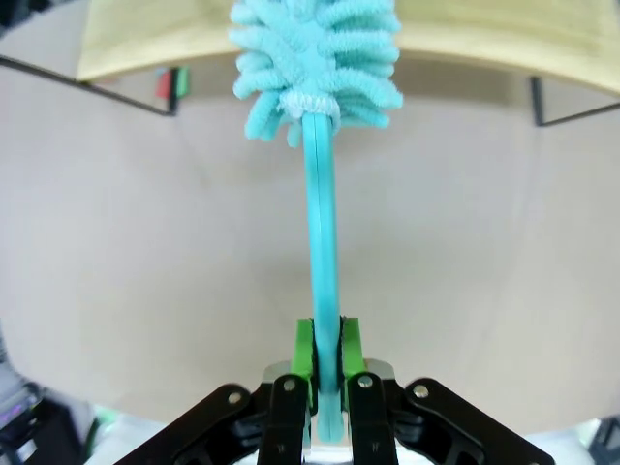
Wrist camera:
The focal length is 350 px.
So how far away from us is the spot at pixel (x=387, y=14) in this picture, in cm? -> About 11.8 cm.
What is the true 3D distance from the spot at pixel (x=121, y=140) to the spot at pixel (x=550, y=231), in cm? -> About 49.5 cm.
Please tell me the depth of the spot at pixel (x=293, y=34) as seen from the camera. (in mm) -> About 119 mm.
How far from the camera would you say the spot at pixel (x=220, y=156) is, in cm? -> About 34.6 cm.
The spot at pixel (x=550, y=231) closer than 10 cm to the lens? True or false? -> False.
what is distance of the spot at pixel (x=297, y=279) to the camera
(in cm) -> About 35.9 cm.
